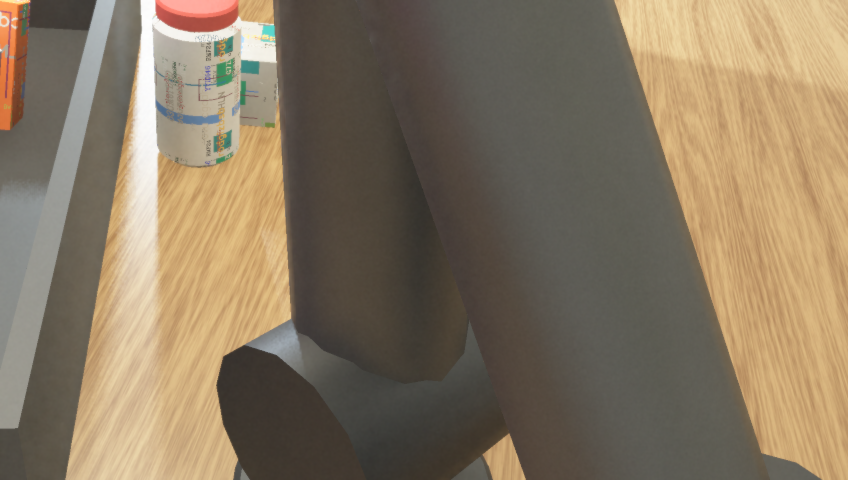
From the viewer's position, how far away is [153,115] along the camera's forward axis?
0.831 m

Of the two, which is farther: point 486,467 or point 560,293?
point 486,467

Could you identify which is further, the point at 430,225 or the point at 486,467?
the point at 486,467

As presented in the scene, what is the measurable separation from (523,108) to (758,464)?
0.484ft

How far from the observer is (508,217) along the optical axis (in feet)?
0.995

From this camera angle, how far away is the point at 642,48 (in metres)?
1.064

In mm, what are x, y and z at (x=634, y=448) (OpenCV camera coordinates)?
(66, 66, 309)

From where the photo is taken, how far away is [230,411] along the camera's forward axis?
0.468 metres

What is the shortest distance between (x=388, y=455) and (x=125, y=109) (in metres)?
0.499

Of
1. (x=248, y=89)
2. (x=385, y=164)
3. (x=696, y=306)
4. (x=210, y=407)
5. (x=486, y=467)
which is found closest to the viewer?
(x=696, y=306)

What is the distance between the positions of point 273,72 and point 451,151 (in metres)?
0.528

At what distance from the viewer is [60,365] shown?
514mm

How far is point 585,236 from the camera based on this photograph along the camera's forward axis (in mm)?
300

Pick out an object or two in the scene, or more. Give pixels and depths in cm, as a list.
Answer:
- jar [197,80]: 72.6 cm

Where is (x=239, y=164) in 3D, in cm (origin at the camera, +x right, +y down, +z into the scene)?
(-14.9, -6.1, 79.2)

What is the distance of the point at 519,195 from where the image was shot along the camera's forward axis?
301 mm

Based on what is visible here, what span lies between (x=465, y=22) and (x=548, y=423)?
130mm

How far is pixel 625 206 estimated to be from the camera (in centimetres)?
30.3
